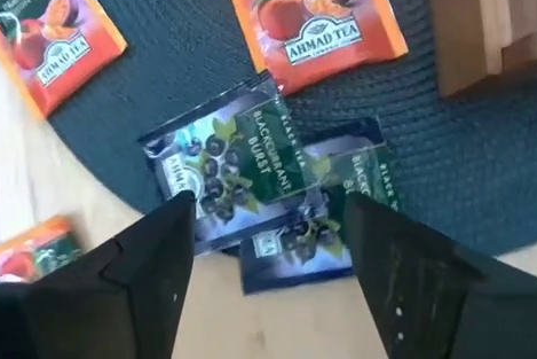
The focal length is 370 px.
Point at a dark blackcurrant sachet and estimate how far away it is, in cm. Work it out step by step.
Pixel: (223, 151)
Opposite edges: (166, 198), (299, 140)
Span in the image = √((299 - 166)² + (198 - 140)²) = 145 px
Actual span ≈ 6.9 cm
Distance from the camera = focal length · actual span / span in the image = 370 · 6.9 / 145 = 17.6 cm
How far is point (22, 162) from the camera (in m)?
0.203
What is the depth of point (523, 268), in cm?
14.9
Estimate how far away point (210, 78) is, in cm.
18.0
